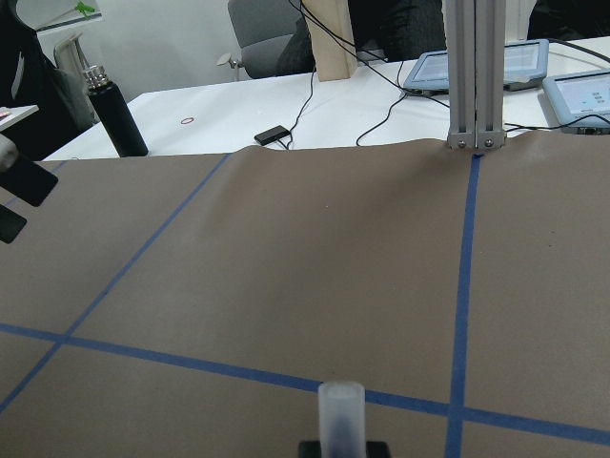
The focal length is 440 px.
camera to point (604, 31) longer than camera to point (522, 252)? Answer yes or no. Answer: Yes.
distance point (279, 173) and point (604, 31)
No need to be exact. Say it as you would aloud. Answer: Forty-two inches.
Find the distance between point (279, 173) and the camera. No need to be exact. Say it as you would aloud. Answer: Twenty-six inches.
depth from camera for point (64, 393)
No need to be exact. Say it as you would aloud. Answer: Sixteen inches.
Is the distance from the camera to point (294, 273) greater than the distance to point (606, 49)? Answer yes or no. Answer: No.
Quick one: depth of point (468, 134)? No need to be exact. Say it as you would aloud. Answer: Twenty-two inches.
